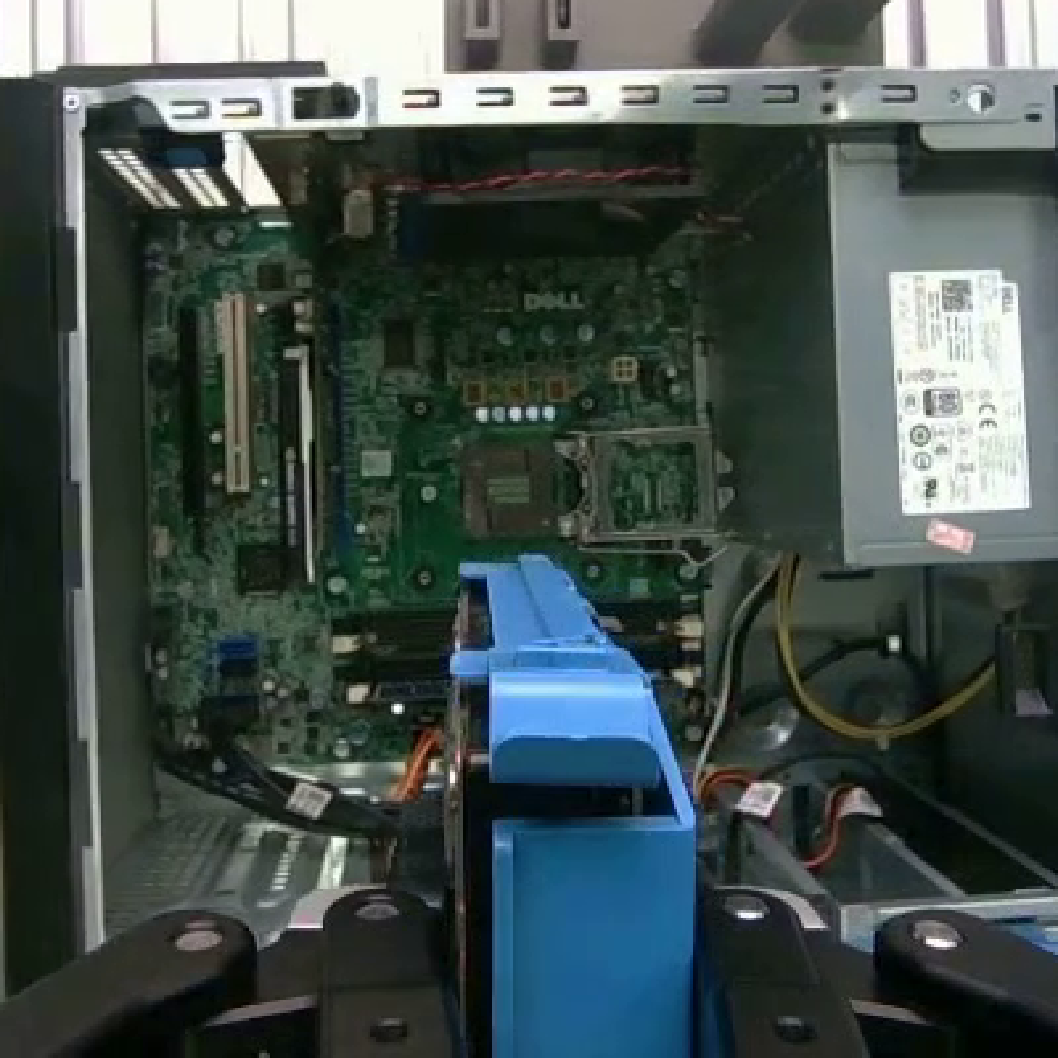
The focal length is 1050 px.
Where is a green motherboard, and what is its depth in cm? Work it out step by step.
Location: (379, 416)
Opposite edges: (152, 486), (713, 472)
Size in pixels = sqrt((713 - 152)^2 + (486 - 472)^2) = 561 px
Real size ≈ 24.4 cm
Distance = focal length * real size / size in pixels = 1050 * 24.4 / 561 = 45.7 cm
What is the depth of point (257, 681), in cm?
45.8
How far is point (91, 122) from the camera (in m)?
0.32
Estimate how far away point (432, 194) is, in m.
0.33
